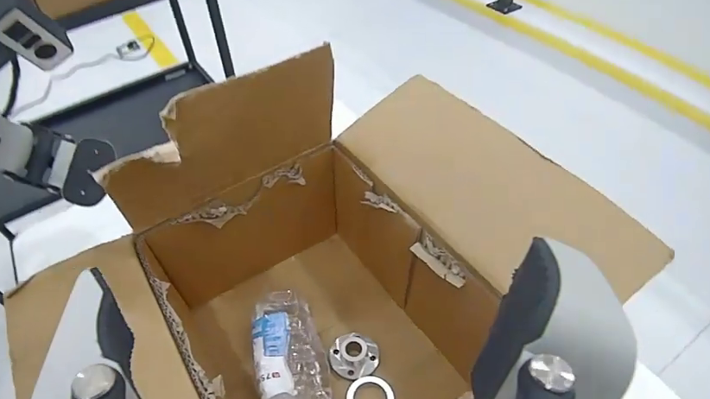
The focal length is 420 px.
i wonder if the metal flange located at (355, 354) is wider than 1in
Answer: Yes
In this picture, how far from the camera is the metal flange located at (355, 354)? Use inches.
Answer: 18.1in
